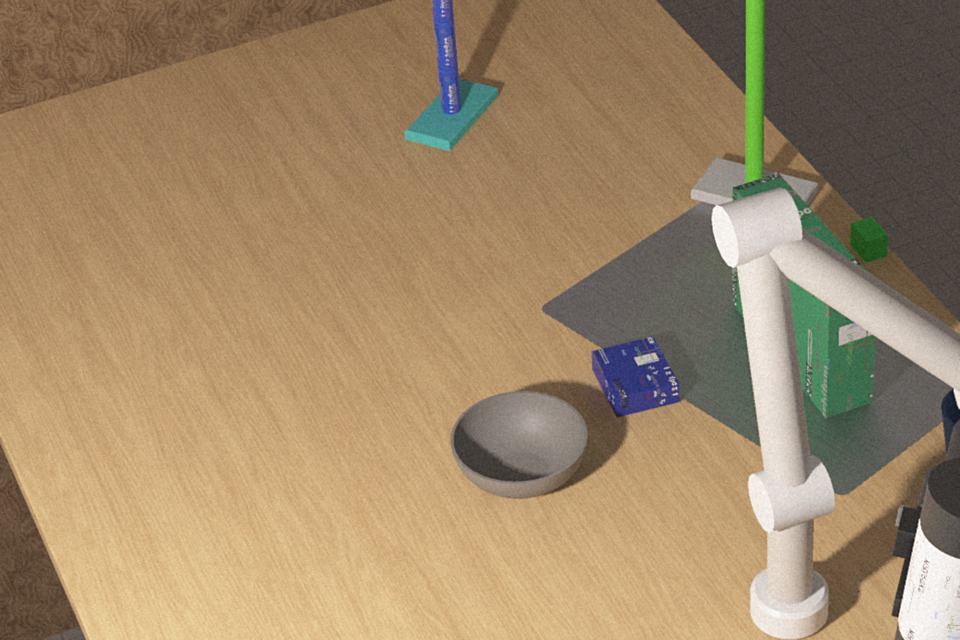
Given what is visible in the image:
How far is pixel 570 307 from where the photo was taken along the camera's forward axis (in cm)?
281.4

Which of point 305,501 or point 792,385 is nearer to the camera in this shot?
point 792,385

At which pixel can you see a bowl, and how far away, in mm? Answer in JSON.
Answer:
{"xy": [519, 443], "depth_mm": 2640}

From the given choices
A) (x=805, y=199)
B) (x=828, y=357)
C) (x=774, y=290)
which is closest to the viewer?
(x=774, y=290)

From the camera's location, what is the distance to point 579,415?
2600 millimetres

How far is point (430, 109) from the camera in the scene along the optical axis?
3.099 m

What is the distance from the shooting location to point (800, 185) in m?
2.934

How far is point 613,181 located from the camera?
2988 mm

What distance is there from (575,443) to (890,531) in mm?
331

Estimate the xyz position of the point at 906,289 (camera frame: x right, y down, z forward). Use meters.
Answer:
(0.468, -0.033, 2.801)

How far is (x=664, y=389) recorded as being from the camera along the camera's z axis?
104.84 inches

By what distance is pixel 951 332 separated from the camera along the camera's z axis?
2.263 meters

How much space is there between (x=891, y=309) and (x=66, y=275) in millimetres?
1074

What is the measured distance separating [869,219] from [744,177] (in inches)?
6.77

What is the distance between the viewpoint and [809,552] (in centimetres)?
236.8

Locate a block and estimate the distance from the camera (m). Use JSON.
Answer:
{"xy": [868, 239], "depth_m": 2.824}

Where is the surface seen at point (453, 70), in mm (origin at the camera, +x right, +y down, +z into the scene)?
(-32, -298, 3050)

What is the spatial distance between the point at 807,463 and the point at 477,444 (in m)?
0.434

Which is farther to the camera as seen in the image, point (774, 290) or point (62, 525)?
point (62, 525)
